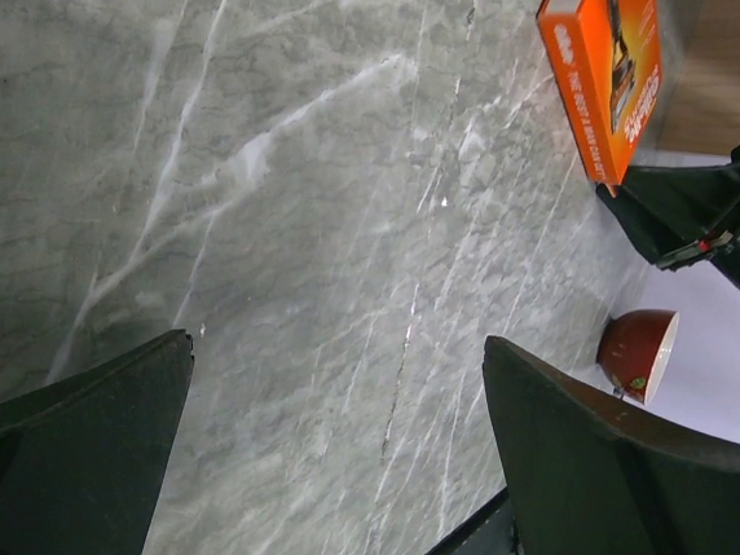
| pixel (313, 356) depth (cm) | 21.4 |
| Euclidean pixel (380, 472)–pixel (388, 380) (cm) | 6.1 |
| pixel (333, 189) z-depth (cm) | 19.7 |
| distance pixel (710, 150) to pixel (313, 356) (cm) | 52.8 |
